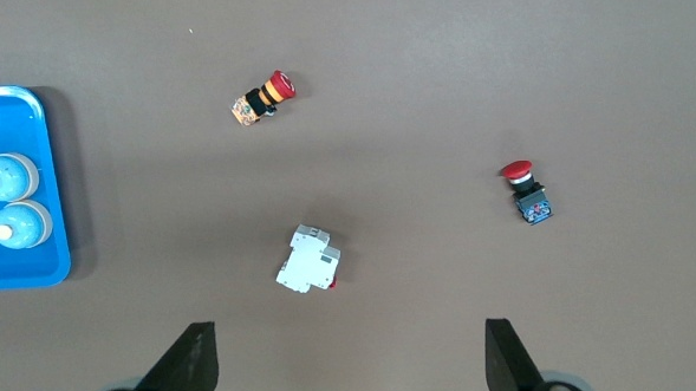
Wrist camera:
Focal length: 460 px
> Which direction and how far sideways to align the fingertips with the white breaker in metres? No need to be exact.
Left: 0.07 m.
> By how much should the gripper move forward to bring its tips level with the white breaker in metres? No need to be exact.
0.41 m.
